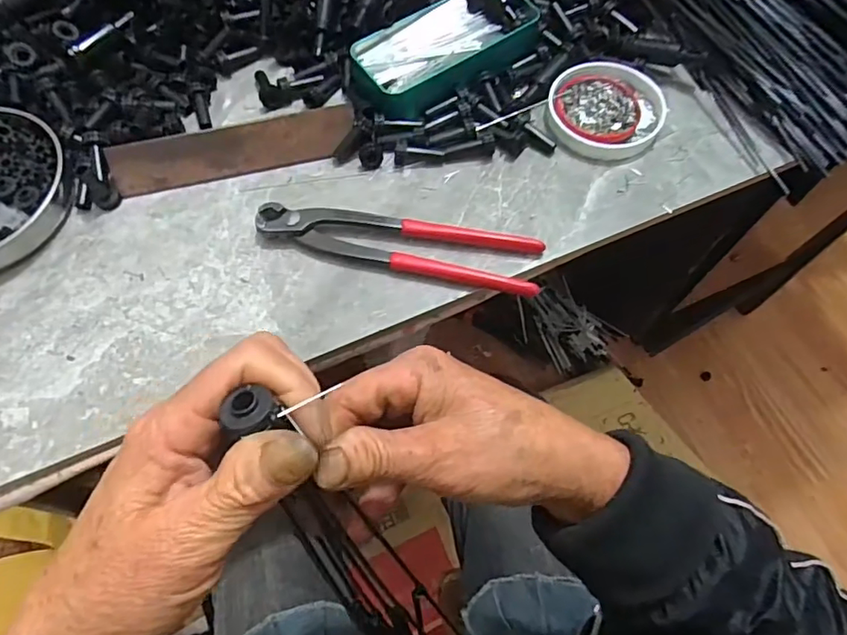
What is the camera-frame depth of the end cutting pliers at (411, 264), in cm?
39.0
